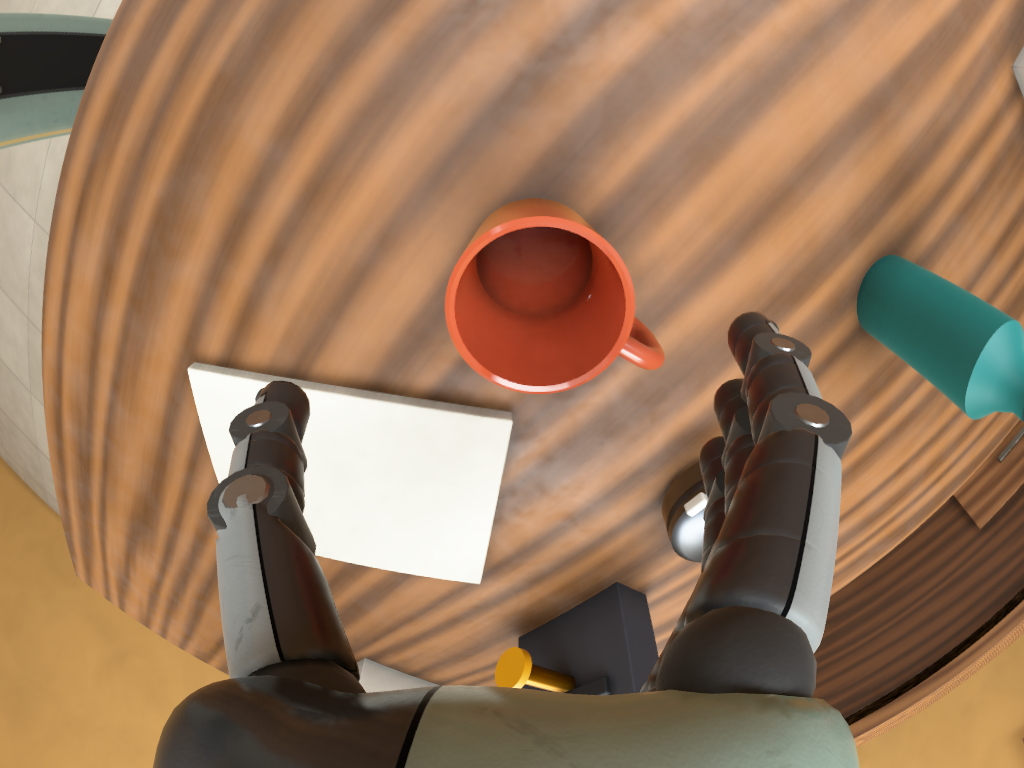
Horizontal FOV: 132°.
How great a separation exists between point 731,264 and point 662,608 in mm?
391

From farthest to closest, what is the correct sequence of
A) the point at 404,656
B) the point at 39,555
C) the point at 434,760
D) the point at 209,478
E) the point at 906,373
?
the point at 39,555
the point at 404,656
the point at 209,478
the point at 906,373
the point at 434,760

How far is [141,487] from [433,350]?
1.353 ft

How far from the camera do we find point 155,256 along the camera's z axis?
0.816 ft

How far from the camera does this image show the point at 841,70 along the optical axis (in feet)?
0.584

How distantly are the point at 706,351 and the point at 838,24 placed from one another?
254 mm

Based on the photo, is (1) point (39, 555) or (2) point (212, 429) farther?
(1) point (39, 555)

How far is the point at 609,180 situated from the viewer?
231 mm

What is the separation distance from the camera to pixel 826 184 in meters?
0.219

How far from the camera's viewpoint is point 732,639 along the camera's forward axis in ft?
0.118

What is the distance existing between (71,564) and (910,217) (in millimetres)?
3756

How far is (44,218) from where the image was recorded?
2.950 feet

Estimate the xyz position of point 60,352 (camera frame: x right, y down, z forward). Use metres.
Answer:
(-0.469, -0.033, 0.289)

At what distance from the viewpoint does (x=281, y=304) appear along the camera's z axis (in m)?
0.271

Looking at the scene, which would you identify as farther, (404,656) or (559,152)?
(404,656)

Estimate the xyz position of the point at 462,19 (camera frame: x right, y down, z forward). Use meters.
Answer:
(-0.027, -0.199, 0.184)

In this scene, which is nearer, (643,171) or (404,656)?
(643,171)

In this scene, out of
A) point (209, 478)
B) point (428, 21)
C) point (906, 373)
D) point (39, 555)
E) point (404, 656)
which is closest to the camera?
point (428, 21)

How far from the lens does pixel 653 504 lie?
35.8 cm

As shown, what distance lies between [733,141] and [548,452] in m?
0.250

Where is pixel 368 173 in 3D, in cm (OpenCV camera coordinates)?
(-8.4, -12.3, 23.0)

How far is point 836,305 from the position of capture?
0.262 meters

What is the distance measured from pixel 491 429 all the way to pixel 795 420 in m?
0.247
